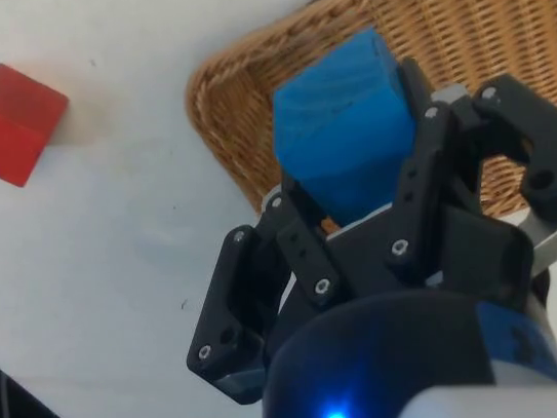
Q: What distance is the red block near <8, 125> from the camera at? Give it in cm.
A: 38.4
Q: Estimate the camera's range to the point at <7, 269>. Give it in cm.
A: 54.5
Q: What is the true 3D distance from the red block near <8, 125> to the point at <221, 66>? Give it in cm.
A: 14.5
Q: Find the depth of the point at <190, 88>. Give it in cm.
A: 34.5
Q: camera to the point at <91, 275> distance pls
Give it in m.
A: 0.548
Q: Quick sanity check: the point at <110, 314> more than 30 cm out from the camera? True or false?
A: True
